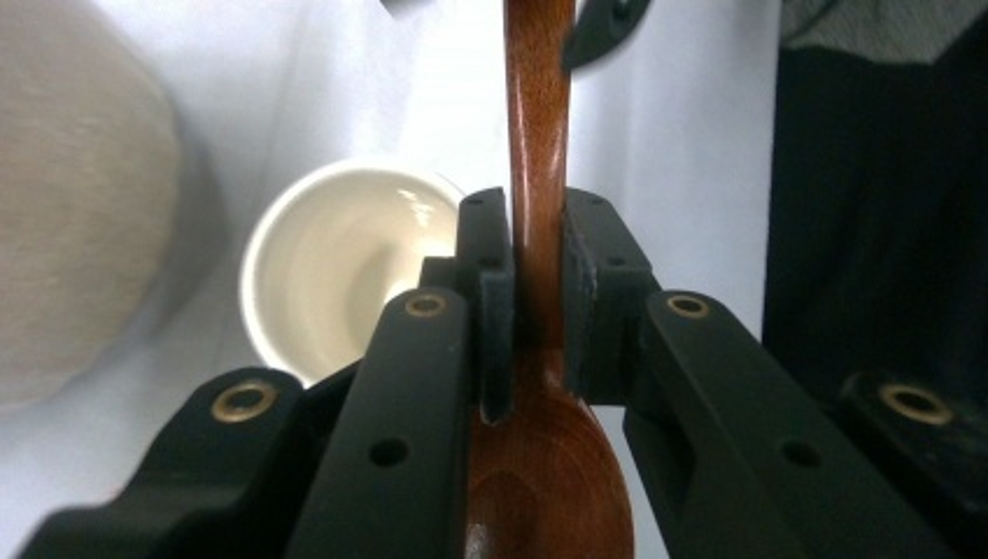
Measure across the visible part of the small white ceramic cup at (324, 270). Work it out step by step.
True size ≈ 5.8 cm
Opposite edges: (256, 348), (413, 170)
Size in pixels = √((413 - 256)² + (348 - 170)²) = 237 px
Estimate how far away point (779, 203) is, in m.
0.294
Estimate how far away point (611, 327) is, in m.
0.078
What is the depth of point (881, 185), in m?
0.287
